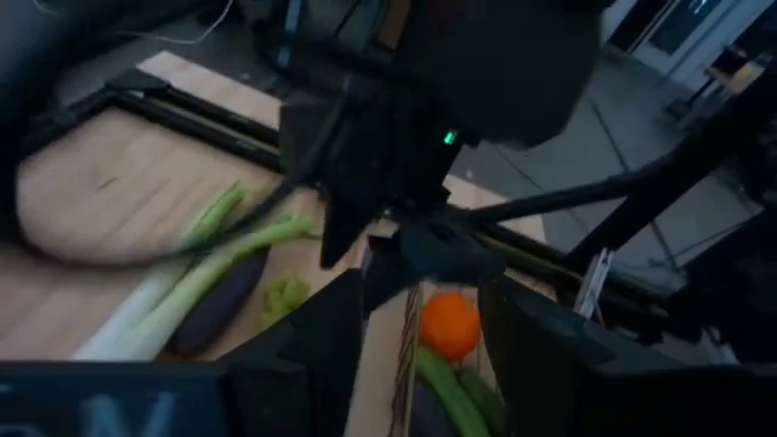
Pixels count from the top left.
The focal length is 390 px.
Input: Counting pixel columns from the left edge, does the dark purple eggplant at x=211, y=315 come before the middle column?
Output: Yes.
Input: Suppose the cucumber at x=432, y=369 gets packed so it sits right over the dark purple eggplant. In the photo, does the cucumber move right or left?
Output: Left.
